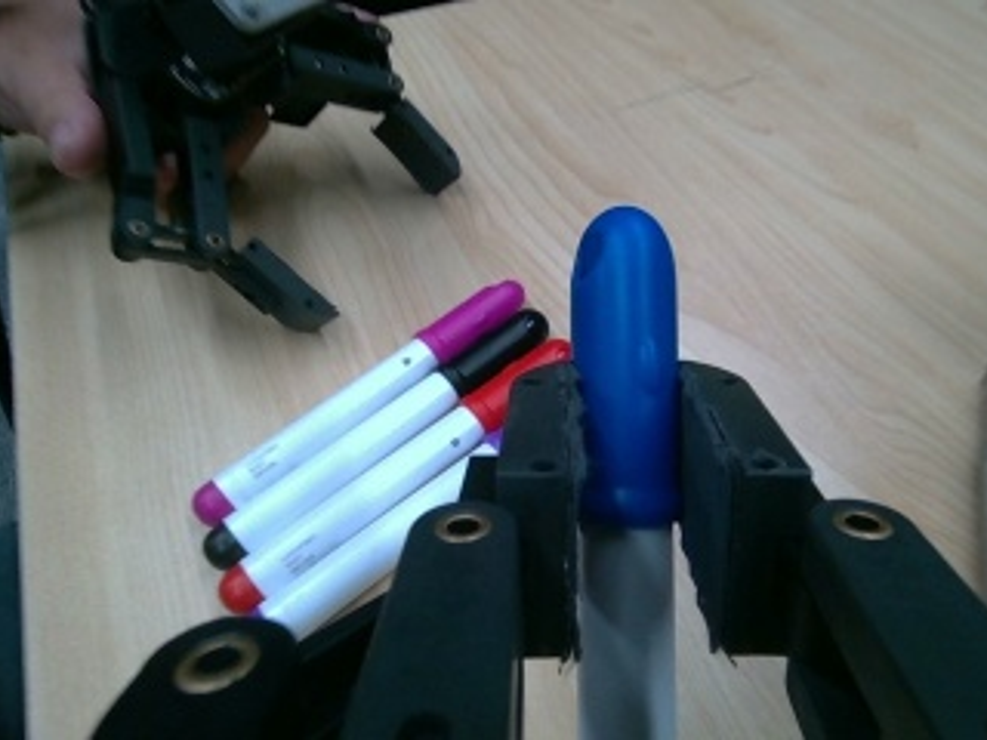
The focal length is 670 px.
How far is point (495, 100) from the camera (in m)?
0.365
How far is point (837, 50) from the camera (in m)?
0.408
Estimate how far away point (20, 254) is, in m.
0.282
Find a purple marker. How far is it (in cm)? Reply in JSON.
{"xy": [485, 309], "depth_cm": 24.9}
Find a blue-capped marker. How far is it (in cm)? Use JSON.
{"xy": [621, 282], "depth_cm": 10.9}
